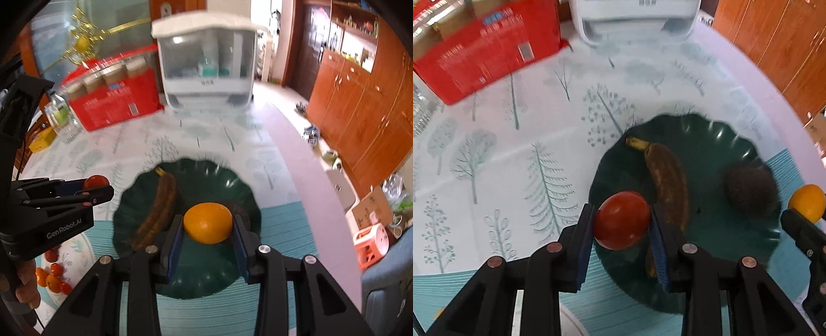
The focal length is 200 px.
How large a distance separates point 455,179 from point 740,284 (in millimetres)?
347

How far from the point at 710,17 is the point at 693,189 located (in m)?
2.707

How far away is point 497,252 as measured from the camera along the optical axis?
0.198m

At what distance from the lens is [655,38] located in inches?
14.04

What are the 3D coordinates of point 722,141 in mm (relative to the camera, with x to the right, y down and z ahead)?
(137, -34, 241)

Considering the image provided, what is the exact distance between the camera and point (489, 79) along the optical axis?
0.977 feet

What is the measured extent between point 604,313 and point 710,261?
17.0cm

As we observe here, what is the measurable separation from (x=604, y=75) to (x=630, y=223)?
27.8cm

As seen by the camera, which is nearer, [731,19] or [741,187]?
[741,187]

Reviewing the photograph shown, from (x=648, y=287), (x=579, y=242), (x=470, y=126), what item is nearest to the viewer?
(x=579, y=242)

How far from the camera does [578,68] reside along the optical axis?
31.9 centimetres

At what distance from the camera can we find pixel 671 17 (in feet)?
0.990

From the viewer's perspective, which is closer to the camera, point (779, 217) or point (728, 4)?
point (779, 217)

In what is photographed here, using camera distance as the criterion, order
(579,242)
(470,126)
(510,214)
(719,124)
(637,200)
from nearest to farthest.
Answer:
(579,242), (637,200), (510,214), (719,124), (470,126)

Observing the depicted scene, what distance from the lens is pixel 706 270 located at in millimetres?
65

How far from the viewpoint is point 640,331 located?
0.168 meters

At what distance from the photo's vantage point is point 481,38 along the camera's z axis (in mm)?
213

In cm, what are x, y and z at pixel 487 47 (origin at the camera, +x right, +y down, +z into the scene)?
(-22.0, -19.8, 23.6)

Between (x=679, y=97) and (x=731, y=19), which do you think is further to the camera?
(x=731, y=19)

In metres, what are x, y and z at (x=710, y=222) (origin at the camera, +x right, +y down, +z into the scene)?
(0.104, 0.064, 0.210)

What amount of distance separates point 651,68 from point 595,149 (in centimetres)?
18.6

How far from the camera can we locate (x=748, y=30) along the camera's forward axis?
47.15 inches

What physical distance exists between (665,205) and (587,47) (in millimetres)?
335
